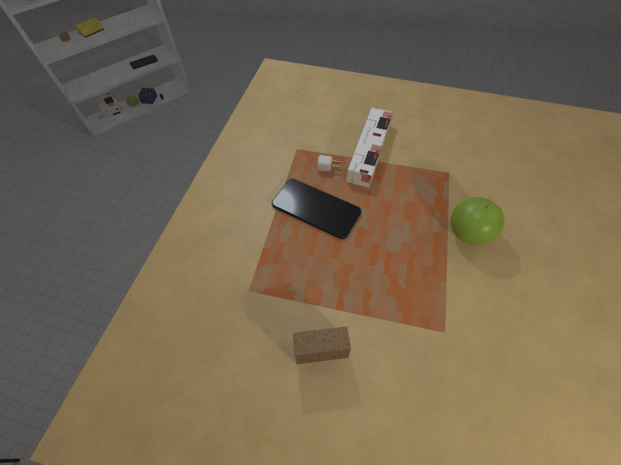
Question: The plug @ (326, 163) is further than the box @ (321, 345) by how much?
Answer: By about 21.2 cm.

Question: Say the depth of the phone @ (317, 208).
Answer: Its depth is about 64.5 cm.

Question: Which is nearer in depth, the surface at (247, 264) or the surface at (261, 71)?
Answer: The surface at (247, 264), I think.

Question: Which would the camera see as farther away: the surface at (41, 447) or the surface at (615, 211)?
Answer: That would be the surface at (615, 211).

Question: the surface at (344, 329) further from lens than the surface at (467, 204)
Answer yes or no.
Answer: No.

Question: What is the distance between the camera and the surface at (21, 247)?
Answer: The surface at (21, 247) sits about 167.4 cm away.

